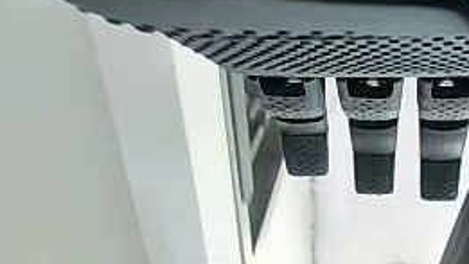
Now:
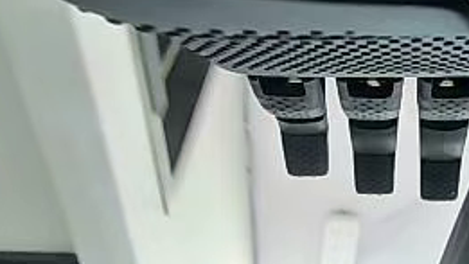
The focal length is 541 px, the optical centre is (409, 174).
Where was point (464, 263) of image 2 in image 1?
on the gripper
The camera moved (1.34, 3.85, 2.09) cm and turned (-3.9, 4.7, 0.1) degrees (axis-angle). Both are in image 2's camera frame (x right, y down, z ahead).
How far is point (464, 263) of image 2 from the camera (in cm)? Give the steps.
In image 1: it moves with the camera, so can't triangulate
Estimated depth ≈ 6.7 cm
